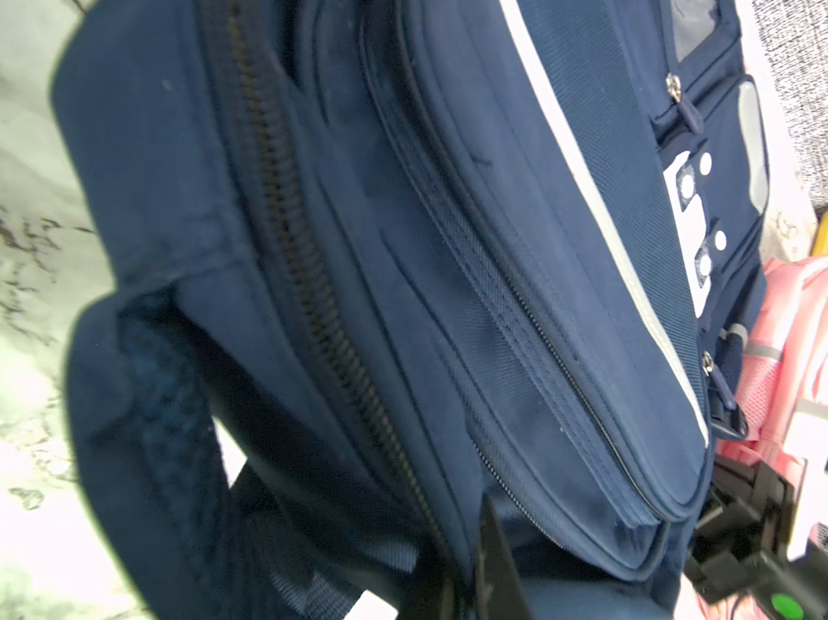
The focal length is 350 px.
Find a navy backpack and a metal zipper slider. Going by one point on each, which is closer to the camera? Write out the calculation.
Navy backpack: at (426, 203), depth ~ 8.2 cm
Metal zipper slider: at (691, 115), depth ~ 22.4 cm
Comparison: 8.2 < 22.4
Answer: navy backpack
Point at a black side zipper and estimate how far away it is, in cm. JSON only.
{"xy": [265, 135], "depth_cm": 5.8}
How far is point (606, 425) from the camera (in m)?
0.119
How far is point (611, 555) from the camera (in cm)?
12.3
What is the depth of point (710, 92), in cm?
26.3
